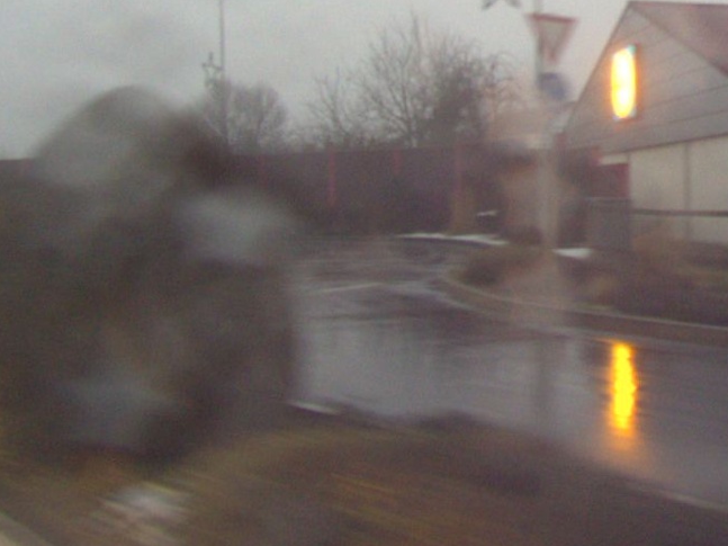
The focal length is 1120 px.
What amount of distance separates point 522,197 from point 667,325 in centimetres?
1765

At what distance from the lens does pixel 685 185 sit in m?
32.8

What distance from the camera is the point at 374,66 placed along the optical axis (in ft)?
229

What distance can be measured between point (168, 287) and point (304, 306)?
71cm

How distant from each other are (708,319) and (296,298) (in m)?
6.48

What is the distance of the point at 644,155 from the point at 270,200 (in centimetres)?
3291

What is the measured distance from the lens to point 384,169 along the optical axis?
127ft

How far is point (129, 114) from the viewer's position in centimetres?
612

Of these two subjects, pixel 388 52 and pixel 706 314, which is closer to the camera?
pixel 706 314

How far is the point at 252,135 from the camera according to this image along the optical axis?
6.23m

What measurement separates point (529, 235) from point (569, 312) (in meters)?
11.6

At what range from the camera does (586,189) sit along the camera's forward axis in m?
25.4

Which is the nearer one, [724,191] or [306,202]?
[306,202]

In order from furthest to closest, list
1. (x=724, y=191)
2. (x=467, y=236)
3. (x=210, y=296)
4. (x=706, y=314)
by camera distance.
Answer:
(x=467, y=236), (x=724, y=191), (x=706, y=314), (x=210, y=296)

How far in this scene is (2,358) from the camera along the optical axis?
10.1 m

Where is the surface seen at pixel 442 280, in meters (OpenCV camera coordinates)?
(1.20, 0.13, 17.20)

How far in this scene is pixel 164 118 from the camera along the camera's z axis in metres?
6.15

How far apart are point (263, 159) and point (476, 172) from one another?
2936cm

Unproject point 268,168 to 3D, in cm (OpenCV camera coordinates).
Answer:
(-48, -54, 612)

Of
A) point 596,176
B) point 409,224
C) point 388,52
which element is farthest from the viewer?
point 388,52

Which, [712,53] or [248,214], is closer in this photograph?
[248,214]

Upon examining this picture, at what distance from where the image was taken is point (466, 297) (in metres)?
15.3

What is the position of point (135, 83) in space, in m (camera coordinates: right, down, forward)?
(-1.17, -0.98, 6.27)
